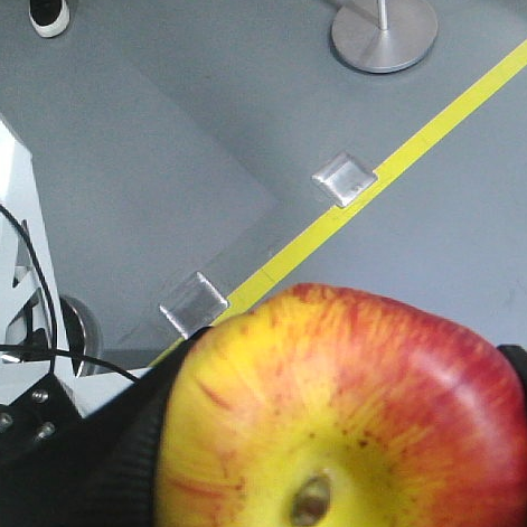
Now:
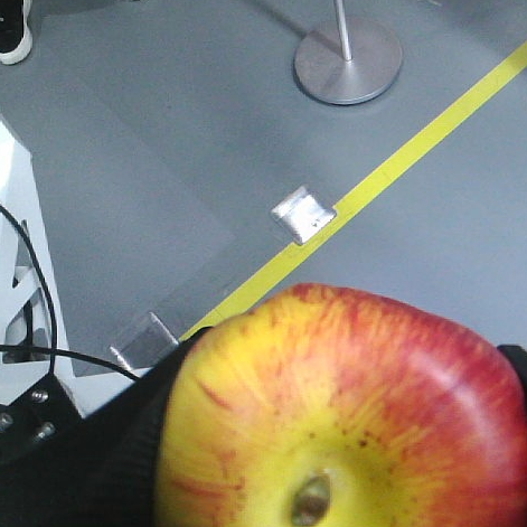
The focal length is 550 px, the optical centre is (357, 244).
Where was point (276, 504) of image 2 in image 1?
moved
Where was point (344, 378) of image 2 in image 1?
moved
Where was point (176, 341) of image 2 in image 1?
[223, 301]
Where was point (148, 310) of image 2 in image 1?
[195, 271]
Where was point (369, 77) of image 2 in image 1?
[406, 46]
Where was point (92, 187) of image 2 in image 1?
[135, 154]
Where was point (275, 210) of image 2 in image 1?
[316, 175]
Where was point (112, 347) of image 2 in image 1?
[161, 306]
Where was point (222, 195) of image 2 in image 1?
[263, 161]
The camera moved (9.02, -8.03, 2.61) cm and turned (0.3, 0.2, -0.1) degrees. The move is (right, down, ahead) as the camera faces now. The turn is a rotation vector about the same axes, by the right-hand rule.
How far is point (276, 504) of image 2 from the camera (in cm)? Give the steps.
Match in image 1: it moved, so can't triangulate
Depth by eye: about 8.7 cm
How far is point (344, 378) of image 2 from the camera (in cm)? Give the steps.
Match in image 1: it moved, so can't triangulate
Depth by eye: about 9.1 cm
